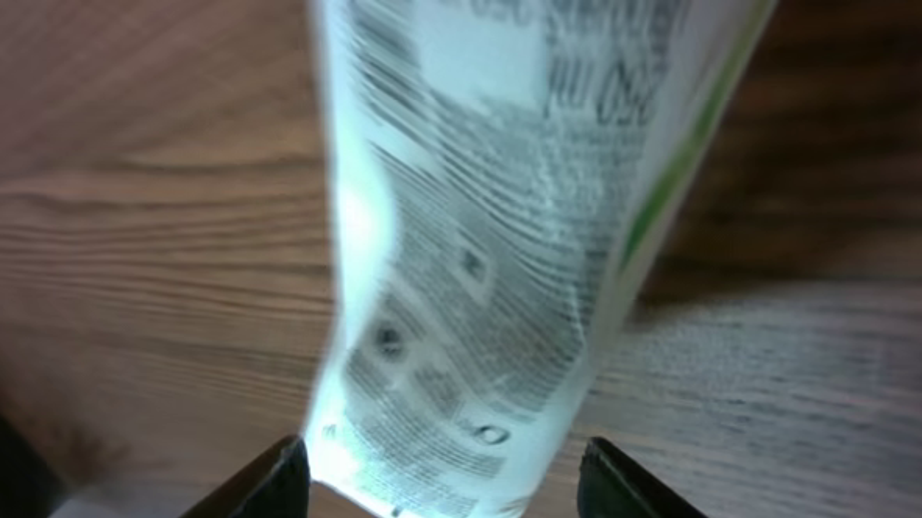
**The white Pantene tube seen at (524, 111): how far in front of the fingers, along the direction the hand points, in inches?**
0.8

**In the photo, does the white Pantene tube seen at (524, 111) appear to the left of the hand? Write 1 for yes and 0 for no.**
0

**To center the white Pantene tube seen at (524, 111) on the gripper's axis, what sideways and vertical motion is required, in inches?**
right by 0.6 and up by 2.4

